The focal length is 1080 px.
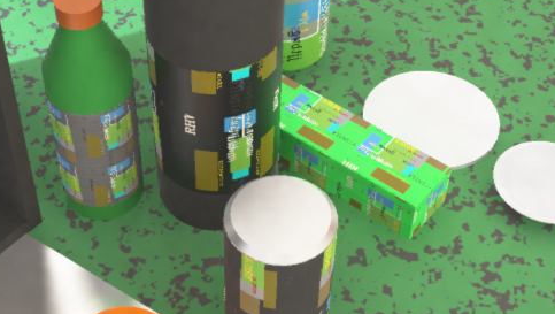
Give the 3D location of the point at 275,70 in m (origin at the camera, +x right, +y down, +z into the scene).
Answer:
(-0.001, -0.055, 0.685)

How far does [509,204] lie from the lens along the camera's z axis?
77.2 centimetres

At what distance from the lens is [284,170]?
80.8 centimetres

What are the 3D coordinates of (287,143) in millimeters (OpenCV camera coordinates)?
(7, -10, 791)

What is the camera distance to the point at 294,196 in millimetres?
632

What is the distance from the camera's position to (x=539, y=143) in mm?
812

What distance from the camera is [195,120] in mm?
686

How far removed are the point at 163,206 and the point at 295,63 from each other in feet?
0.561

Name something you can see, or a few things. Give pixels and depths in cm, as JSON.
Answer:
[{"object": "can", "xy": [278, 270], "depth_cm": 60.8}, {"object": "bowl", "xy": [548, 182], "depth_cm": 80.2}]

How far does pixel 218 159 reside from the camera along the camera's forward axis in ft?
2.335

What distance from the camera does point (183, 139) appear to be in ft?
2.311

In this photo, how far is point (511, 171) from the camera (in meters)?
0.805
